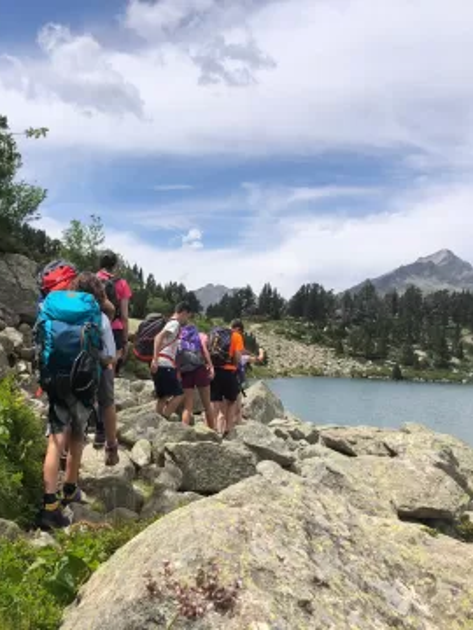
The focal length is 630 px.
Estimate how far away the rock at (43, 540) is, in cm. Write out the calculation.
Edges: (27, 542), (57, 541)
Actual span ~ 32.4 cm
Span in pixels = sqrt((57 - 27)**2 + (542 - 541)**2) = 30 px
Depth = focal length * actual span / span in pixels = 630 * 32.4 / 30 = 680.4 cm
